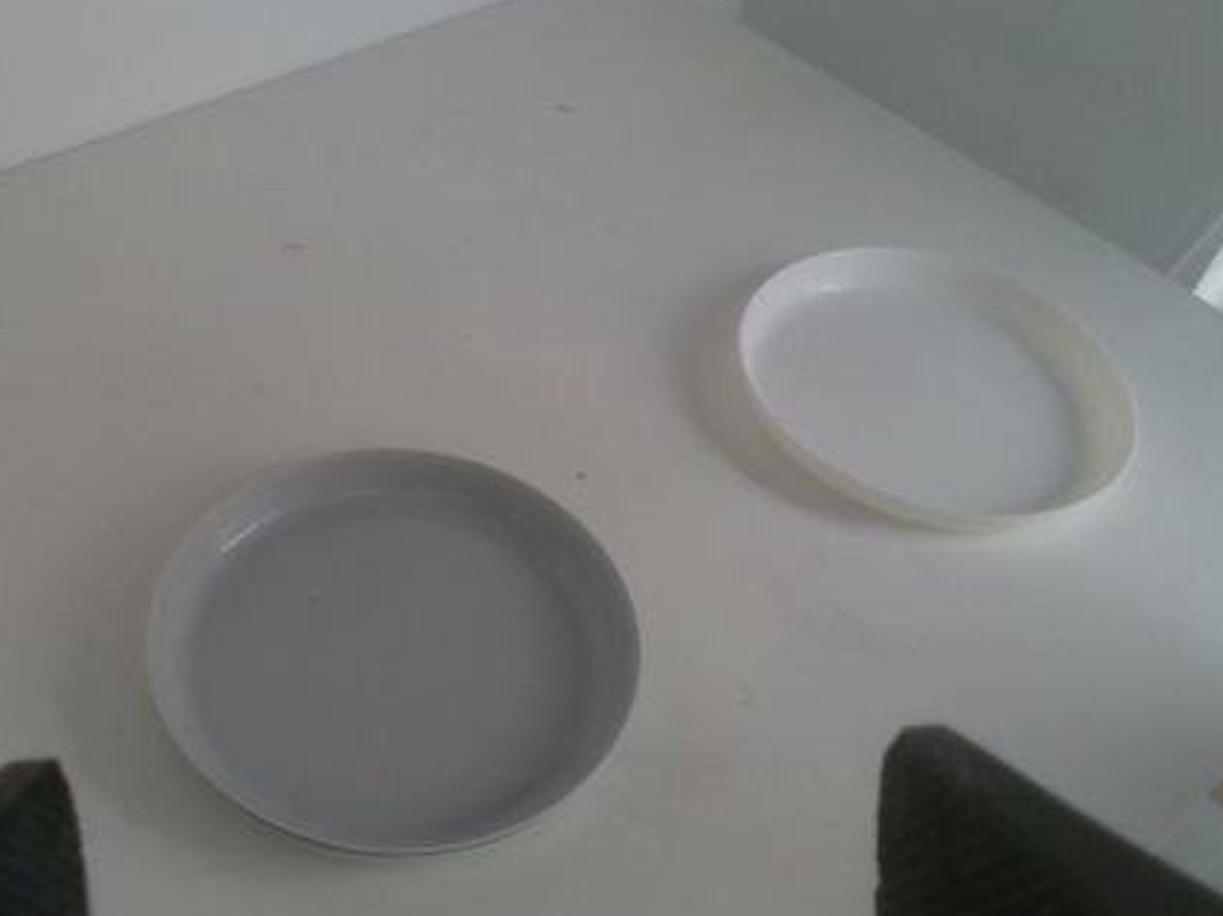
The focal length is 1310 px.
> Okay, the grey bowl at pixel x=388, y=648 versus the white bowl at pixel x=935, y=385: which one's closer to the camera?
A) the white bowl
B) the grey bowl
B
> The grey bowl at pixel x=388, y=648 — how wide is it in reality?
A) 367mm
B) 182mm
B
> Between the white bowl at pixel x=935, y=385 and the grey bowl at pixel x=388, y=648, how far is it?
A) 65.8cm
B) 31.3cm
B
